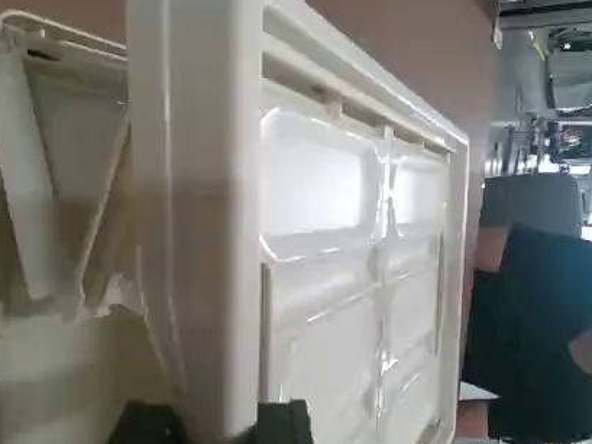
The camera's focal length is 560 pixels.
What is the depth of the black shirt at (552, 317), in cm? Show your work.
Real span ≈ 45.6 cm
Endpoints: (536, 438), (563, 236)
Span in the image = √((563 − 536)² + (438 − 236)²) = 204 px
Distance from the camera = focal length × real span ÷ span in the image = 560 × 45.6 ÷ 204 = 125.2 cm
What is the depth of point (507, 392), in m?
1.26
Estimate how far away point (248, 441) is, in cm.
12.7
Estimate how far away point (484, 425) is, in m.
1.28
